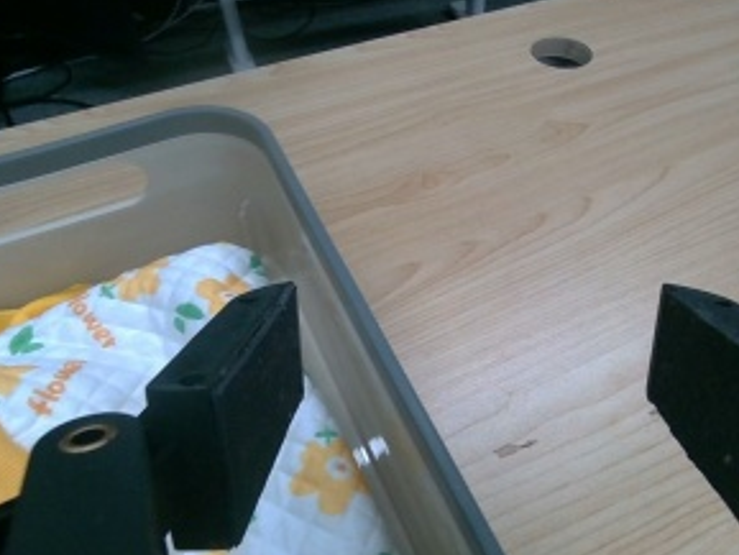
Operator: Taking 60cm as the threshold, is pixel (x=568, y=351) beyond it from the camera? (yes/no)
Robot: no
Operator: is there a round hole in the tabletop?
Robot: yes, there's one near the far edge.
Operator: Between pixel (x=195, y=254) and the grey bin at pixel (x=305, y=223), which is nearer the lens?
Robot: the grey bin at pixel (x=305, y=223)
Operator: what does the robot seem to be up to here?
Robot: probably handling fabric in a bin
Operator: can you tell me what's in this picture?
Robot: a black two-fingered gripper is held over a wooden table, with a see-through, grey-rimmed bin on the left holding white fabric with a yellow flower print.
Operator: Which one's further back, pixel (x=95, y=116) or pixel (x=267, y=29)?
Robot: pixel (x=267, y=29)
